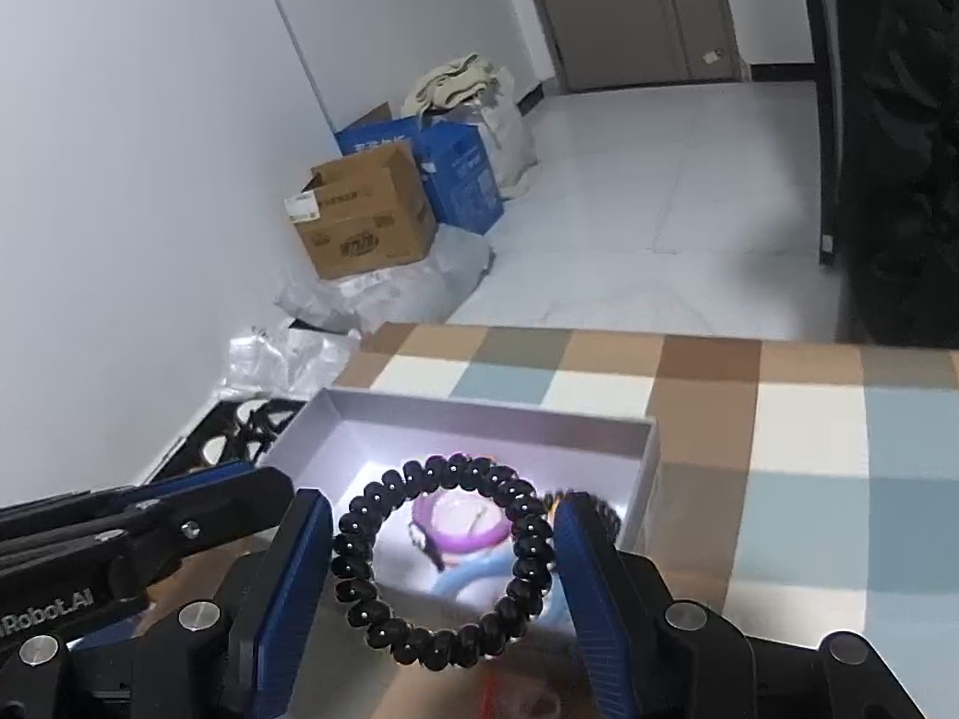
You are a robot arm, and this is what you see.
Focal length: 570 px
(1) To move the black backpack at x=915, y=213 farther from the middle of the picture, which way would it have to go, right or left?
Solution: Right.
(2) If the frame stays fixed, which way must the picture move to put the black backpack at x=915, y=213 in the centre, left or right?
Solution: Left.
